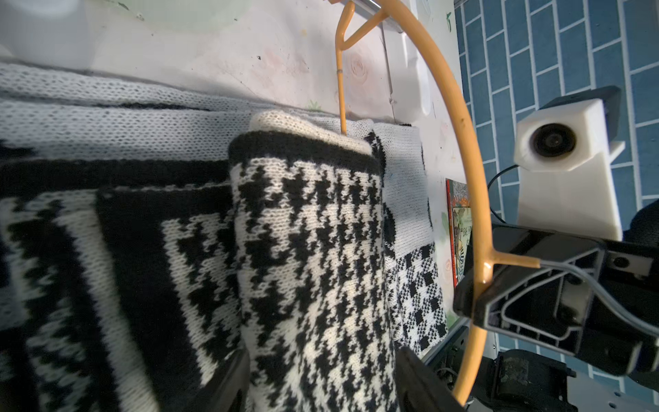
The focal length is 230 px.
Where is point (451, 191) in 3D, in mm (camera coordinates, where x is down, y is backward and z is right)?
(-43, -473, 261)

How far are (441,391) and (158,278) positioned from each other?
0.436 feet

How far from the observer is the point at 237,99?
17.9 cm

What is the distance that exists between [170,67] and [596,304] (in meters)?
0.29

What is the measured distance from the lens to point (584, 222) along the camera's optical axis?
13.7 cm

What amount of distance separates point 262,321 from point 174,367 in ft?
0.23

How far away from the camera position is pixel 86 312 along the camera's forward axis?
103 millimetres

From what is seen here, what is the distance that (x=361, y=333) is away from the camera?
16.1 cm

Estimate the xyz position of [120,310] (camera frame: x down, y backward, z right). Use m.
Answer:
(0.043, -0.110, -0.098)

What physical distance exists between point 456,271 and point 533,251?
370 mm

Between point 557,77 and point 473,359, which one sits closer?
point 473,359

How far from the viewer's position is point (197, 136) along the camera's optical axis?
14.4cm

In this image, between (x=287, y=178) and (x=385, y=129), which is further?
(x=385, y=129)

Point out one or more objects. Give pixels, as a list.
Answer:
- orange hanger [463,142]

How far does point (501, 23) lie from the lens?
54.5 centimetres

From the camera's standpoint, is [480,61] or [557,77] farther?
[480,61]

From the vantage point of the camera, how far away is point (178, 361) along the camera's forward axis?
12.4 centimetres

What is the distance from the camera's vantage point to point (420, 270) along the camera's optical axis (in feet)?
1.04
